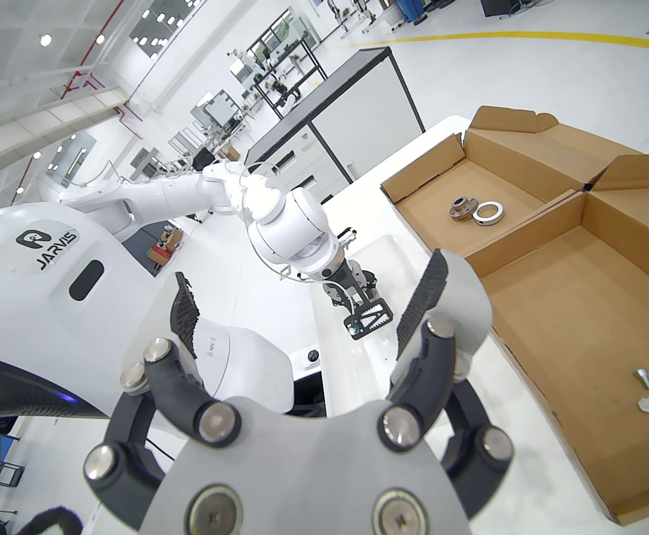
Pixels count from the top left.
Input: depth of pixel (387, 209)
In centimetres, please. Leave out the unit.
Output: 65.3
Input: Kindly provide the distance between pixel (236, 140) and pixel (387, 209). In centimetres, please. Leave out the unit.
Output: 529.3
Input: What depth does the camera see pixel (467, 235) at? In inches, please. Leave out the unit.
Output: 17.9
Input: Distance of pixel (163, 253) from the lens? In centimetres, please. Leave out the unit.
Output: 519.7
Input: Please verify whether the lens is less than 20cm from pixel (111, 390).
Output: No.
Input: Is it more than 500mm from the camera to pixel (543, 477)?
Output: No.
